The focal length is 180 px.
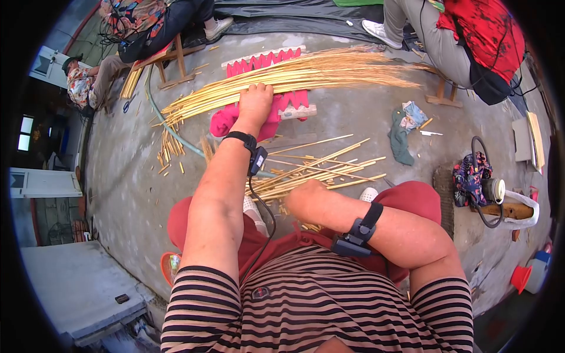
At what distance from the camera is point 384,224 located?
23.6cm

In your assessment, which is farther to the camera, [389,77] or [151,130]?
[151,130]

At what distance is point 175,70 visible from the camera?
0.935m

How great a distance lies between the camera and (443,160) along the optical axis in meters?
0.643

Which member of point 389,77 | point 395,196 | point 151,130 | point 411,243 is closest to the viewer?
point 411,243

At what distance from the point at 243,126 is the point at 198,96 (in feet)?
0.998

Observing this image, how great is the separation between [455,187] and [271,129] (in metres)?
0.668

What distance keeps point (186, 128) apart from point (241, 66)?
54.1 cm

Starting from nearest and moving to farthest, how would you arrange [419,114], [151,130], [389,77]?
[389,77] < [419,114] < [151,130]

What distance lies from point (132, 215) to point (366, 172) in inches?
57.83

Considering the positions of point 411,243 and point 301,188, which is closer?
point 411,243

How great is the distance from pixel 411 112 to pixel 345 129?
337mm

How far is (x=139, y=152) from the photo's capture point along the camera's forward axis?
92.2cm

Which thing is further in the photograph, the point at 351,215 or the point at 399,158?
the point at 399,158

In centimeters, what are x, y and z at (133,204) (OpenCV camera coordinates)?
(-105.3, 19.3, 90.4)

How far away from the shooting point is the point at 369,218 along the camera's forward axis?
0.804 ft

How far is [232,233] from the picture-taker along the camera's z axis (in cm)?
24.7

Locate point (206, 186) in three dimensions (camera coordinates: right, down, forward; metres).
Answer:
(-0.127, 0.016, 0.266)

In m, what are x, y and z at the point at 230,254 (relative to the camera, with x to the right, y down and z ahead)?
(-0.073, 0.101, 0.212)

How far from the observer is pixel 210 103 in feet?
1.665

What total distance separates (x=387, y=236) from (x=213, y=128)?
0.471m

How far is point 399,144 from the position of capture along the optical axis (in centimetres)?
64.1

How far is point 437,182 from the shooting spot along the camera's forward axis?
58.2cm
